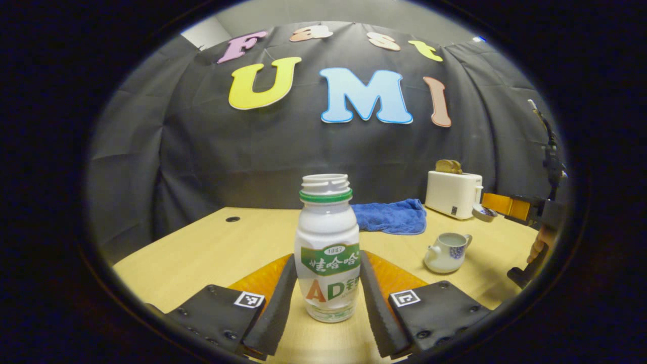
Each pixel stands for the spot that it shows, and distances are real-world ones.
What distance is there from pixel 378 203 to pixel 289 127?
1.523 feet

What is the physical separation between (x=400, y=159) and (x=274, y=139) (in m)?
0.504

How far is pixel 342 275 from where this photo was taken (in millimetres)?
102

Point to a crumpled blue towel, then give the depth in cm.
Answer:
(389, 216), 45.5 cm

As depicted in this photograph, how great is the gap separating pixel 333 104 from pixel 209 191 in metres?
0.653

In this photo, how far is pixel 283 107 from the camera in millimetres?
535

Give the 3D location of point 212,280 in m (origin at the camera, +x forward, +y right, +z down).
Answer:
(0.185, -0.199, 0.197)

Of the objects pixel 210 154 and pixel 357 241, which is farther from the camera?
pixel 210 154

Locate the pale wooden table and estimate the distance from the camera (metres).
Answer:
(212, 242), 0.327 metres

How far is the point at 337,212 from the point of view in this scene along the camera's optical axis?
0.106 meters

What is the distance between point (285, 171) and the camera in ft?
1.897

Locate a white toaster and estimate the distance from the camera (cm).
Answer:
(453, 194), 43.3 cm

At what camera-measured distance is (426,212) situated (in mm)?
513

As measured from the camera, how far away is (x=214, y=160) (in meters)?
0.542

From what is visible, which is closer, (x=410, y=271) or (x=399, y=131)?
(x=410, y=271)

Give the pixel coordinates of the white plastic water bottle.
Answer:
[327,253]

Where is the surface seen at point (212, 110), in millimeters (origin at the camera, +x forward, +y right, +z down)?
(506, -486, -365)

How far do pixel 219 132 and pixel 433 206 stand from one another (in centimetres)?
93.7

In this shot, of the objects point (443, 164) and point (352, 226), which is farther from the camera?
point (443, 164)

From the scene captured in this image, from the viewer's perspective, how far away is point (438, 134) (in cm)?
58.4

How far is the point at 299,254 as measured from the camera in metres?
0.109
